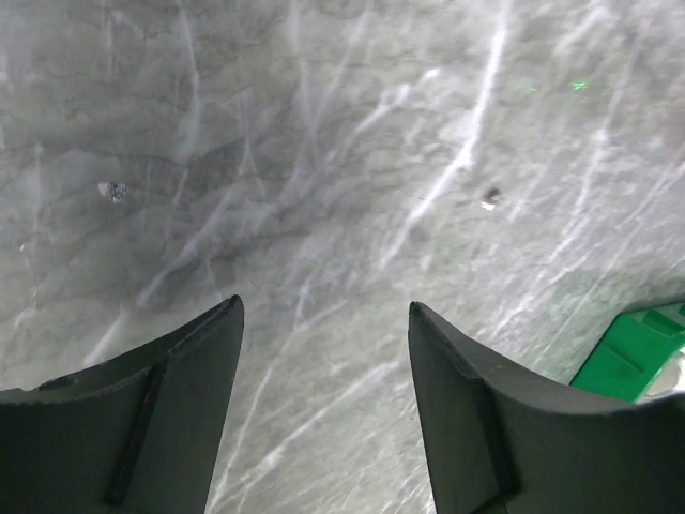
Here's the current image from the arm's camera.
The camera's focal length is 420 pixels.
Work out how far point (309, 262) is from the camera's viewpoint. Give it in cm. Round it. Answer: 18
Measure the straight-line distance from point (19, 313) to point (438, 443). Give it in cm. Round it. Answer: 13
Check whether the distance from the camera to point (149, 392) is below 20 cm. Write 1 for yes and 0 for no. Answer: 1
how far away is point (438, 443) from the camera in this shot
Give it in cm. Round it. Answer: 11
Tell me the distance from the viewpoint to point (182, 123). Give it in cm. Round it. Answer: 12
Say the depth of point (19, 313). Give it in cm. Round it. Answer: 13
